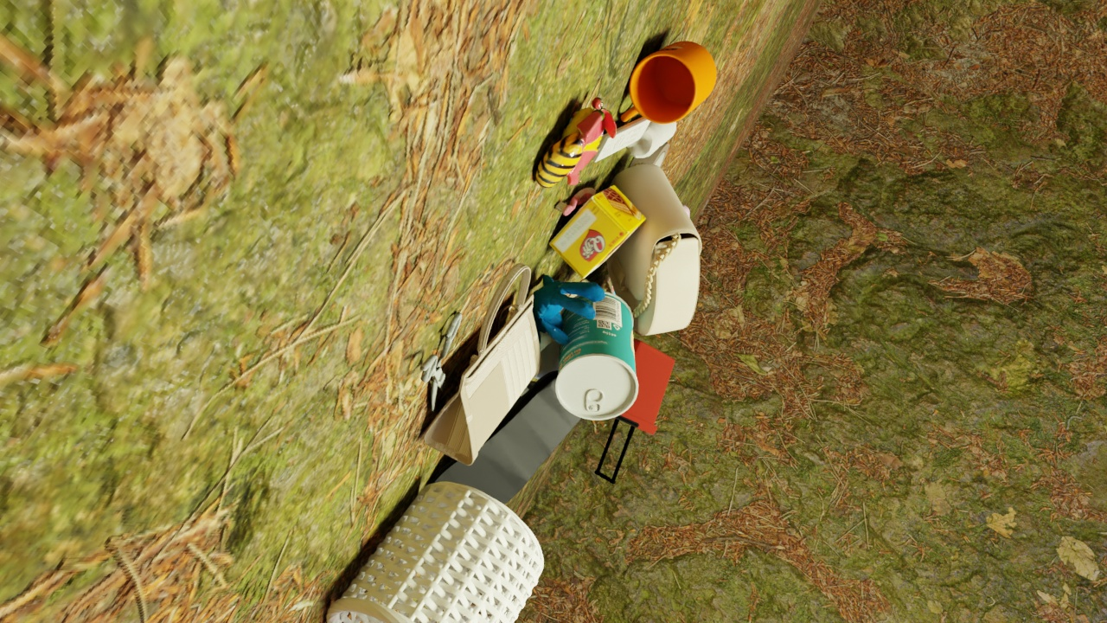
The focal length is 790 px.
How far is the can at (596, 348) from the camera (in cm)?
101.2
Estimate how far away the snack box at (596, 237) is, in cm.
96.8
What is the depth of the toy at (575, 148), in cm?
74.6
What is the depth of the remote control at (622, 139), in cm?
93.9
